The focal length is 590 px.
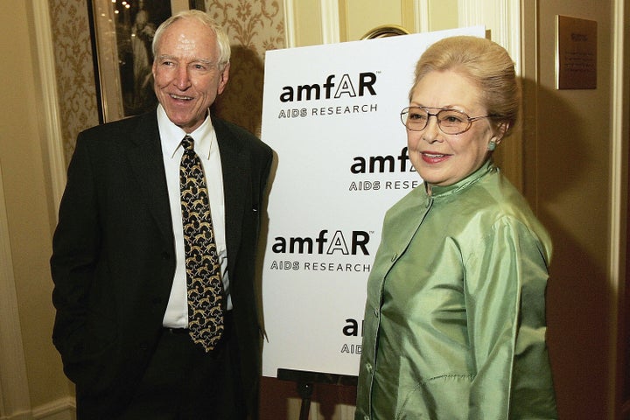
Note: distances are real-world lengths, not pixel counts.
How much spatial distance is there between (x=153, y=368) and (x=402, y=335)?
0.92m

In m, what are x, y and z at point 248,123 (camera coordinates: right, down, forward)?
(-0.28, -0.36, 2.45)

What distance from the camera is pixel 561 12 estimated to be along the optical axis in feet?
6.55

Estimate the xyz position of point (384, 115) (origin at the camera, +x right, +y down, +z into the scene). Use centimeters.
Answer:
(21, -28, 175)

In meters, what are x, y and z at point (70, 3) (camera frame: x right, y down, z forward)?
(-1.27, -1.07, 3.06)

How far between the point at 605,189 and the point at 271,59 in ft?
4.55

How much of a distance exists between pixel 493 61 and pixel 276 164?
3.00 ft

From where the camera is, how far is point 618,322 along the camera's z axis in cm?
243

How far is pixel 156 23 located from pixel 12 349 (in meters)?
1.85

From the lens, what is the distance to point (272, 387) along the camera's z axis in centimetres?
258

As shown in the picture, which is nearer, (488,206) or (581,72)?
(488,206)

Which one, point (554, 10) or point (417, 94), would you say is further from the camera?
point (554, 10)

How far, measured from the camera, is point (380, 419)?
4.41ft

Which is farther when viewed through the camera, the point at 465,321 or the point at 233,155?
the point at 233,155

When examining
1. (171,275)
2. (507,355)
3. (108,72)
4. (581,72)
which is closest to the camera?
(507,355)

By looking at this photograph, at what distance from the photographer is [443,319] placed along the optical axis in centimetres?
117

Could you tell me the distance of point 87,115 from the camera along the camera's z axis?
308 cm

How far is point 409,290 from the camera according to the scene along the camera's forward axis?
122 centimetres

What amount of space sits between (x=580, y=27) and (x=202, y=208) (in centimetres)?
145

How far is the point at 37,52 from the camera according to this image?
3.14 meters

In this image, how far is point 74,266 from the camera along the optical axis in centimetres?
179

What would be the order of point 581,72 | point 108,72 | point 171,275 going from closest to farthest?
point 171,275
point 581,72
point 108,72

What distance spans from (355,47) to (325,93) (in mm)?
164
